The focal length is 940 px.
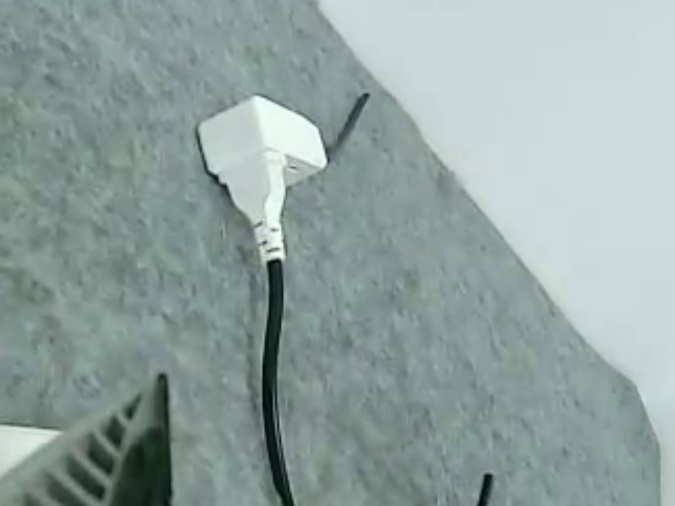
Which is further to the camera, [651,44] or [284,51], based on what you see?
[651,44]

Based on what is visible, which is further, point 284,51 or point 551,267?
point 551,267

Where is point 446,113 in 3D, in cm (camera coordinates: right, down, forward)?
(6.3, -8.1, 55.2)

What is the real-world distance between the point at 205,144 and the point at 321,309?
0.288ft

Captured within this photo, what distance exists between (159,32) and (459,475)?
24.5 cm

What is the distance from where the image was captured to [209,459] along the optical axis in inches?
11.17

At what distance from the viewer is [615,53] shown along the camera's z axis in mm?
515

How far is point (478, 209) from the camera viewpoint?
0.61m

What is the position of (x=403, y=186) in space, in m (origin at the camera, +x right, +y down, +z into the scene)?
(0.035, -0.036, 0.511)

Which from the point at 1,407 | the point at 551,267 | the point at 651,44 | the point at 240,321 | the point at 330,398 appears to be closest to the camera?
the point at 1,407

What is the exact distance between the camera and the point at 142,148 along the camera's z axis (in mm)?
310

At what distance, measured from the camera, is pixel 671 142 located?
564mm

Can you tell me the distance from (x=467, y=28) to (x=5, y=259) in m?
0.33

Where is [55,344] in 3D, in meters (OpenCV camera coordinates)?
(-0.074, 0.024, 0.243)

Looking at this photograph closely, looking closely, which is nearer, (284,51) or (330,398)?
(330,398)

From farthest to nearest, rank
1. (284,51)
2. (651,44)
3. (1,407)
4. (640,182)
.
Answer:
(640,182) → (651,44) → (284,51) → (1,407)

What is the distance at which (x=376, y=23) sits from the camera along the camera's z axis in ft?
1.65

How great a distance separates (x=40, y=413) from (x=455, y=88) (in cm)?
36.3

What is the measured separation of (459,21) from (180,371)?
0.29 metres

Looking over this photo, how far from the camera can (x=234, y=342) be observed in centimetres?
32.0

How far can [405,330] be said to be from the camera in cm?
44.9

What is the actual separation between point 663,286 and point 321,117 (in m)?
0.33

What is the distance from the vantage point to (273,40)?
43.2 centimetres
